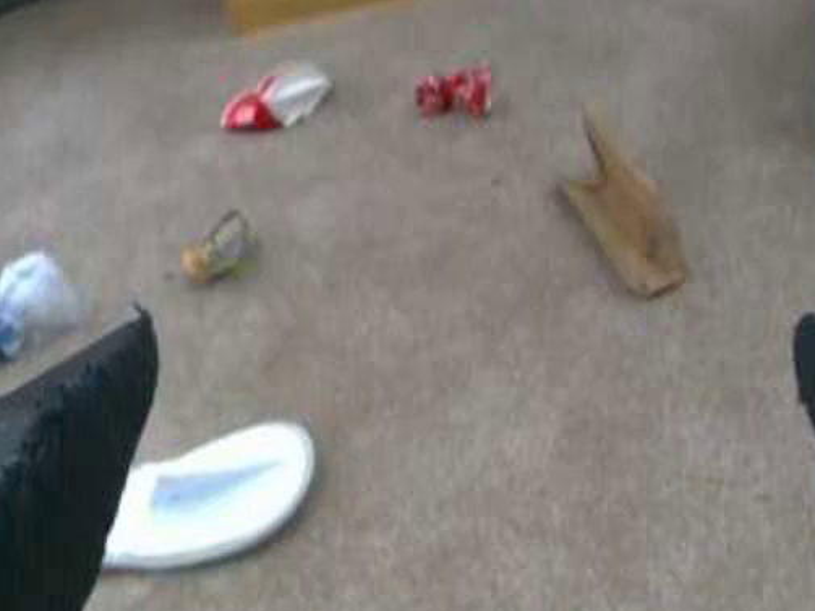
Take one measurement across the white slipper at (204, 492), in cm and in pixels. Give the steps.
Real size ~ 8.9 cm
Edges: (190, 453), (227, 557)
Size in pixels = sqrt((227 - 190)**2 + (557 - 453)**2) = 110 px
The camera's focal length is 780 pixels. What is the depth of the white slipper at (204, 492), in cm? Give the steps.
Depth = focal length * real size / size in pixels = 780 * 8.9 / 110 = 63.1 cm
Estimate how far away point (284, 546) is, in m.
0.651
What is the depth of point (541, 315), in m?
0.789
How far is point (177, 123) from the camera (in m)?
1.220
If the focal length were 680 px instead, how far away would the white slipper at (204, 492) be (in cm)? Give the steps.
Depth = focal length * real size / size in pixels = 680 * 8.9 / 110 = 55.0 cm
